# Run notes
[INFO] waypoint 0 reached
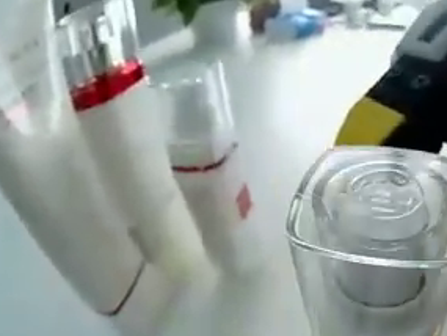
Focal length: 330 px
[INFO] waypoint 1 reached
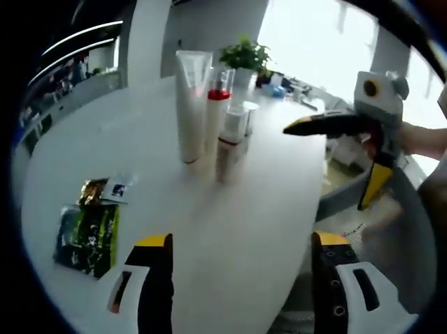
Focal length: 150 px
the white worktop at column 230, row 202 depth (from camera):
21 cm
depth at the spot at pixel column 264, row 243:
17 cm
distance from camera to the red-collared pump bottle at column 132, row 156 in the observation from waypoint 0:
17 cm
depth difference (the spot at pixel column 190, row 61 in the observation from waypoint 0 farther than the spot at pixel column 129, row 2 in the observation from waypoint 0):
62 cm
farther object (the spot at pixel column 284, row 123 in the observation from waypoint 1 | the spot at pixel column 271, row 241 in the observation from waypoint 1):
The spot at pixel column 284, row 123 in the observation from waypoint 1
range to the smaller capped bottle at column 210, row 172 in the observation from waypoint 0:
15 cm
